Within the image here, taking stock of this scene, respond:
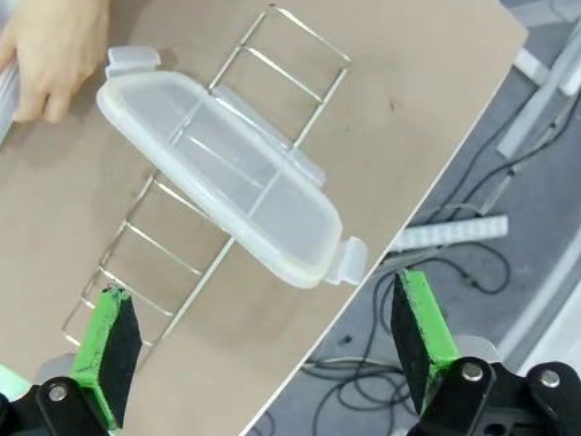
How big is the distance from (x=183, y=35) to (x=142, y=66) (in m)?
0.07

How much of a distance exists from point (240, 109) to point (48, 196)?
0.677 feet

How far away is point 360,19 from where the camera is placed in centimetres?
40.8

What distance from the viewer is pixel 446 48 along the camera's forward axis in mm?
415

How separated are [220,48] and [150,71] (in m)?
0.08

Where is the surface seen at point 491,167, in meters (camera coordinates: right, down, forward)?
(0.630, -0.153, 1.431)

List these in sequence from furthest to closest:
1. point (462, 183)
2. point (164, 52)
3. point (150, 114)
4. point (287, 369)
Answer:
1. point (462, 183)
2. point (287, 369)
3. point (164, 52)
4. point (150, 114)

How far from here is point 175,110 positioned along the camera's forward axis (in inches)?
13.29

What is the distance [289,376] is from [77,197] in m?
0.28

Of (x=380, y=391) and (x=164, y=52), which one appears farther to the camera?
(x=380, y=391)

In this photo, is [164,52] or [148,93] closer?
[148,93]

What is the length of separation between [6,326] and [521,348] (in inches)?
64.15

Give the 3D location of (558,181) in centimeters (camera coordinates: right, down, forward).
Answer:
(89.4, -10.9, 145.1)

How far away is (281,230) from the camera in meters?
0.30

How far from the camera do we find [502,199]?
145.3cm

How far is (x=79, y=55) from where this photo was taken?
349mm

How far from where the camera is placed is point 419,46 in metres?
0.41

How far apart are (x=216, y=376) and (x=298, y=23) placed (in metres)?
0.35

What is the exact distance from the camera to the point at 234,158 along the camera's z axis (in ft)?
1.11

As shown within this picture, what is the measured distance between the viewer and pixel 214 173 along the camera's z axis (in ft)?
0.98

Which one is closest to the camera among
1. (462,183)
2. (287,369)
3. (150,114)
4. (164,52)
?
(150,114)

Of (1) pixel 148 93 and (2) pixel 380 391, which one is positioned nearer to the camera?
(1) pixel 148 93

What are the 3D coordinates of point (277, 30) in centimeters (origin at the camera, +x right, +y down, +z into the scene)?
(-1.2, -16.6, 40.8)
